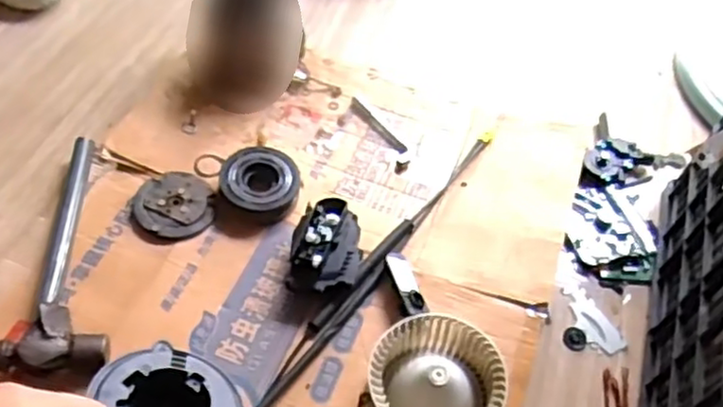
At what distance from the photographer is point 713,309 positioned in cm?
72.4

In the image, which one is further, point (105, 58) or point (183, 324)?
point (105, 58)

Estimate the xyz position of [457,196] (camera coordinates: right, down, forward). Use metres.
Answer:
(0.135, -0.010, 0.970)

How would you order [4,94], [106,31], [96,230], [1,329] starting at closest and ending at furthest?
[1,329]
[96,230]
[4,94]
[106,31]

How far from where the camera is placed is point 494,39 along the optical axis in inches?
48.49

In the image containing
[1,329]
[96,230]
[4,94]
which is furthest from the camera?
[4,94]

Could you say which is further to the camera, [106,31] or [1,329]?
[106,31]

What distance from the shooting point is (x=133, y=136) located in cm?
98.3

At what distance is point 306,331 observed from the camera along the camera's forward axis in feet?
2.675

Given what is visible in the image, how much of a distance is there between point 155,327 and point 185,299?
5.0 centimetres

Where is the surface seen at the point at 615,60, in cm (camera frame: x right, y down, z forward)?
(45.1, -25.5, 122.2)

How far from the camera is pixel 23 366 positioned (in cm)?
73.5

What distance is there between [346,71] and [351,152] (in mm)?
178

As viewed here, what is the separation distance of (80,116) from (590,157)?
0.751 meters

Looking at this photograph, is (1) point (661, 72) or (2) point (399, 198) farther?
(1) point (661, 72)

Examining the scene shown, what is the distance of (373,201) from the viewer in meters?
0.948

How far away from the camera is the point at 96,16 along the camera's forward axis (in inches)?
46.17

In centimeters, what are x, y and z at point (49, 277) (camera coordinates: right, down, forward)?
(-35.7, 8.5, 78.6)

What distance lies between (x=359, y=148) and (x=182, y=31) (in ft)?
1.266

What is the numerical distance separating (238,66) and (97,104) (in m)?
0.215

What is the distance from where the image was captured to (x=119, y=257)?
85.3 centimetres

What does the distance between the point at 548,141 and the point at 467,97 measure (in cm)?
14.9

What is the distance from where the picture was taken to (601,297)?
2.994ft
